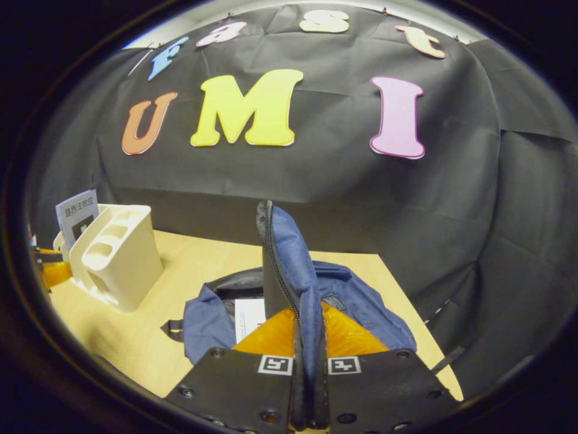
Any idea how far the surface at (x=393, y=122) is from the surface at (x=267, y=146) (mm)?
Around 366 millimeters.

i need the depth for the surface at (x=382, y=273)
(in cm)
It's roughly 52.0 centimeters from the lens.

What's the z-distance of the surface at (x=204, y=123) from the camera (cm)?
Maybe 56.0 centimeters.

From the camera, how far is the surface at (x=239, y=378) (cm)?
That's 4.7 centimeters.

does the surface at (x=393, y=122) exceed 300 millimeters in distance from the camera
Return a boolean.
true

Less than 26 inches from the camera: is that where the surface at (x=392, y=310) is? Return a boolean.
true

